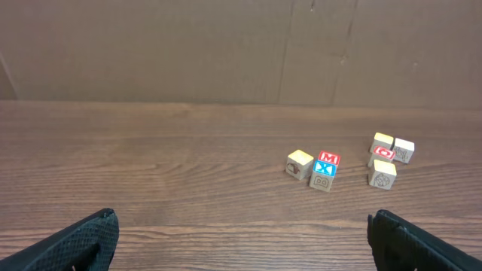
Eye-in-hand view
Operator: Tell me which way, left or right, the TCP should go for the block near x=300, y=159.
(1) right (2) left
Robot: 1
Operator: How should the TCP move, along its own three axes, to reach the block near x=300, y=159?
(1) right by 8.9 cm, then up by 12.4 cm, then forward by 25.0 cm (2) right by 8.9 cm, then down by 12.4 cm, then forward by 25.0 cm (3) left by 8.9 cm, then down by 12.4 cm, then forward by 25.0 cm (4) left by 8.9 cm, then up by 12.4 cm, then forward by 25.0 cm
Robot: 2
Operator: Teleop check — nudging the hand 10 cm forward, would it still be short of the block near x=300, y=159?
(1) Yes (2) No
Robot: 1
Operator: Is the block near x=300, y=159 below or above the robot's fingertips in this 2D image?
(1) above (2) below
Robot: 1
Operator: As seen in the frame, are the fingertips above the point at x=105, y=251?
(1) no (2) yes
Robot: 2
